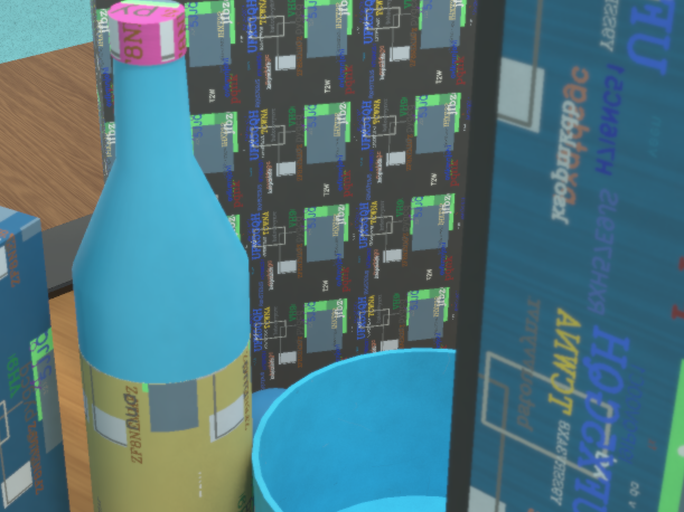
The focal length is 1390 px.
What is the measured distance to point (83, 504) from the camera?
74.2 centimetres

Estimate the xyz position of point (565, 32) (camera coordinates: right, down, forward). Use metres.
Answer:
(0.055, -0.055, 0.344)

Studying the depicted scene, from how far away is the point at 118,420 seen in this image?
0.596 m

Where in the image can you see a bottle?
(164, 324)

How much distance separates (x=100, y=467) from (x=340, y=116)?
0.224 metres

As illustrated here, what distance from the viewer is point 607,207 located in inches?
14.01

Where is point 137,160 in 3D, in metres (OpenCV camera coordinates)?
(-0.082, -0.038, 0.555)

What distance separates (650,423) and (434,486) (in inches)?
14.99

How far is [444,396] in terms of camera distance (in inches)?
28.22

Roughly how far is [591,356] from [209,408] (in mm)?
254

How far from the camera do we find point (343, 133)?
2.384 feet

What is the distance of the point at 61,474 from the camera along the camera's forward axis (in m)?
0.651

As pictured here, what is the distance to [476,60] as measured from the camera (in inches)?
14.42

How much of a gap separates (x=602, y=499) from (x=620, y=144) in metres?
0.108

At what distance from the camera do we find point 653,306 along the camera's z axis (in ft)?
1.176
